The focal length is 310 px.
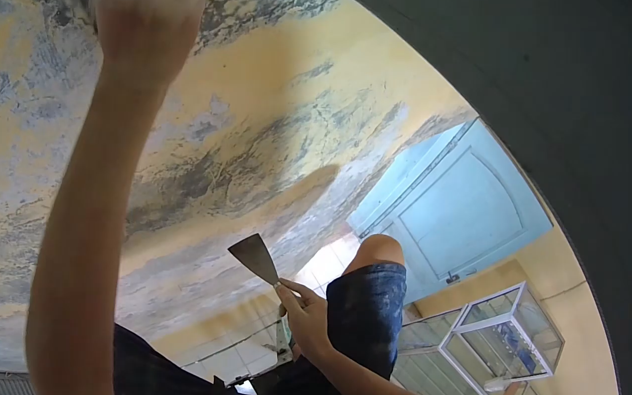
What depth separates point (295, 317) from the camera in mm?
479

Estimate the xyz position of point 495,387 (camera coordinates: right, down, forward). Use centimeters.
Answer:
(117.9, 120.6, 142.0)

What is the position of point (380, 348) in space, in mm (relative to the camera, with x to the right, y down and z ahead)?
(121, 266, 489)

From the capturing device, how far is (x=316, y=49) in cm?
39.6

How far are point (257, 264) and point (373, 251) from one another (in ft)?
0.74

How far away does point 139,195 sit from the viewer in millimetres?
439

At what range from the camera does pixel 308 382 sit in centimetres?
53.2

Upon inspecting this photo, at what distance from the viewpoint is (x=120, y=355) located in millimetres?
414

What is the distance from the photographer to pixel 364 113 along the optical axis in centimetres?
66.2

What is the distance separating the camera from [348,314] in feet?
1.77

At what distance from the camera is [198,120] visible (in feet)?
1.25

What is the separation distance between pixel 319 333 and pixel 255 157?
1.087ft

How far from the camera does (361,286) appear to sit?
0.56 m

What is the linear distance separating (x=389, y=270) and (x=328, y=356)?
0.663ft

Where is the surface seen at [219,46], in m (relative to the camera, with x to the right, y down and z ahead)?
(-0.104, -0.167, 0.298)
